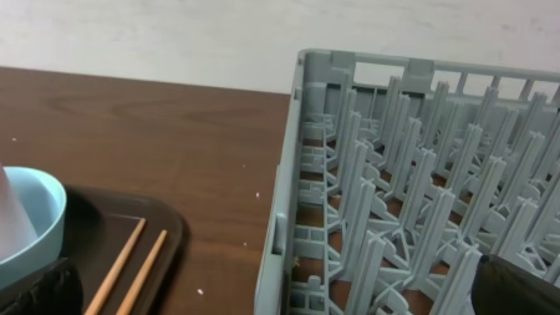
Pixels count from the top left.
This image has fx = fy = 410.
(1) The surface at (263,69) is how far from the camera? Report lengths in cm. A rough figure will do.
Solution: 59
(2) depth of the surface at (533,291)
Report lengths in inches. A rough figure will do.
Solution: 3
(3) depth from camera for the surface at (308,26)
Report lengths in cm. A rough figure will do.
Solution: 56
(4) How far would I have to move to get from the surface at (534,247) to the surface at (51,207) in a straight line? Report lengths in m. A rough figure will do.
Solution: 0.39
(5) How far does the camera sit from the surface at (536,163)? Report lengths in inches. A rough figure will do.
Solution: 17
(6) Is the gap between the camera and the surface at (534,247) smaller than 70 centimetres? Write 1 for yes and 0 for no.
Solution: 1
